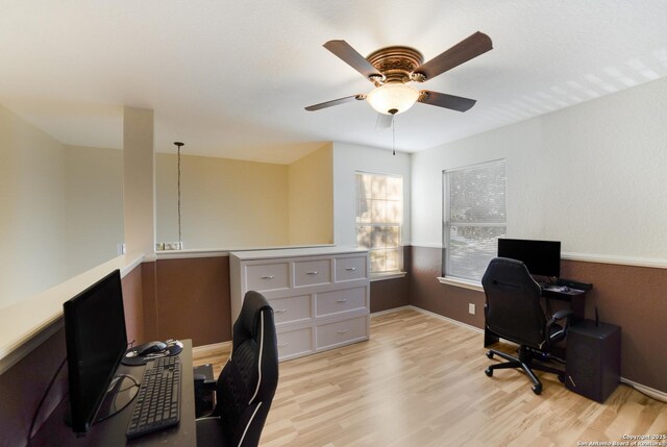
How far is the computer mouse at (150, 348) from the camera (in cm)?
140.4
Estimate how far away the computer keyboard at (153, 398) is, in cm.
98.1
